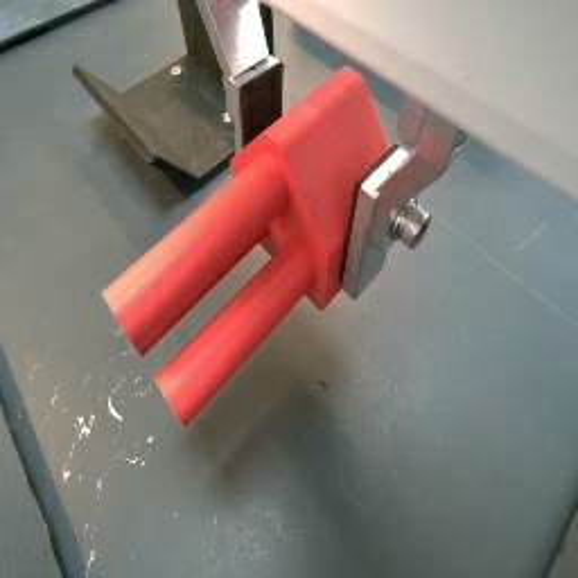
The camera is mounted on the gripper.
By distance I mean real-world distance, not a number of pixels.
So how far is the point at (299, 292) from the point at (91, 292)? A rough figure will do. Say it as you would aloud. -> Six inches
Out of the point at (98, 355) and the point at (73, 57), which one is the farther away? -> The point at (73, 57)
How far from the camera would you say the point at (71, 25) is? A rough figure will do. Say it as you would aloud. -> Fifteen inches
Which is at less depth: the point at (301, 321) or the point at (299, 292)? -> The point at (299, 292)
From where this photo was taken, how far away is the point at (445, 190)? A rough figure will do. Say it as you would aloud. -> Ten inches
